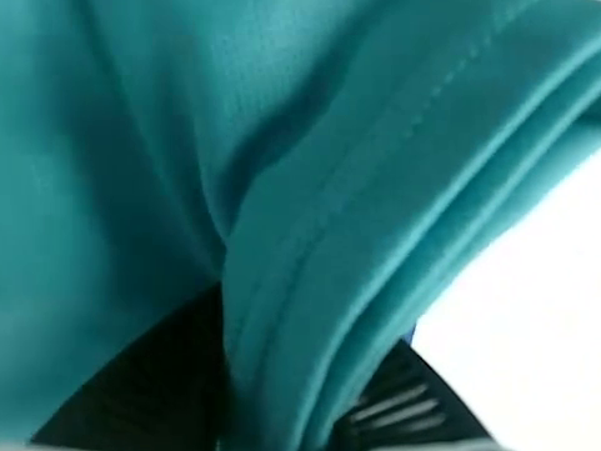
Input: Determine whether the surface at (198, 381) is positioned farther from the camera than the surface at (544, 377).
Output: no
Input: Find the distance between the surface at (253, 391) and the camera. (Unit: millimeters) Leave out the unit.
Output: 104
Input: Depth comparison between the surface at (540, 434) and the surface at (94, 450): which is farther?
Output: surface at (540, 434)
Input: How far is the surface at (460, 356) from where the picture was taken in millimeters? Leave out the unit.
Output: 283
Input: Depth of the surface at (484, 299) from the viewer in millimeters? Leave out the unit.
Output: 288
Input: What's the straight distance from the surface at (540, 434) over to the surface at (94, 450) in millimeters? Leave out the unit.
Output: 281
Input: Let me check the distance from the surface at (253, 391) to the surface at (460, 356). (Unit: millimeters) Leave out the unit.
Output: 202
